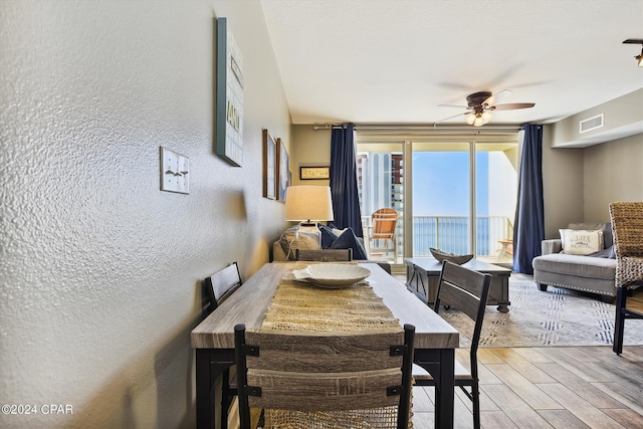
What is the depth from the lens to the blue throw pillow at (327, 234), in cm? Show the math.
Opposite edges: (325, 225), (325, 249)
True span across the line of sight ≈ 25.3 cm
Span in the image = 249 - 225 = 24 px
Focal length ≈ 320 px
Distance = focal length · true span / span in the image = 320 · 25.3 / 24 = 337.3 cm
